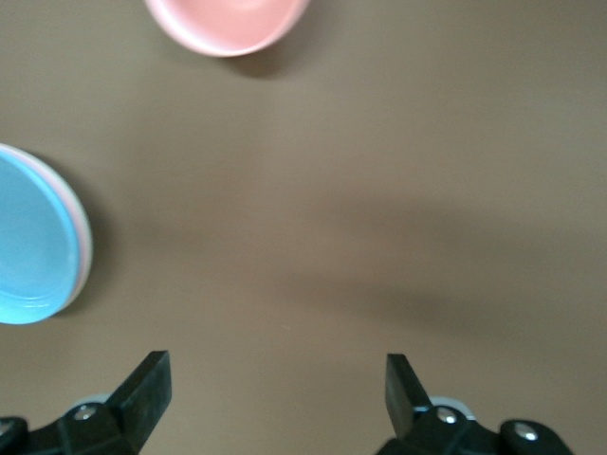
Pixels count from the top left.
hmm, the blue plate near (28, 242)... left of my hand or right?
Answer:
left
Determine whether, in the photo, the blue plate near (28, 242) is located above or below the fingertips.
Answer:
above
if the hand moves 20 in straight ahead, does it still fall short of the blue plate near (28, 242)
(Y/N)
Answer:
N
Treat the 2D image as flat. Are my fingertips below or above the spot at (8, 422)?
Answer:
above
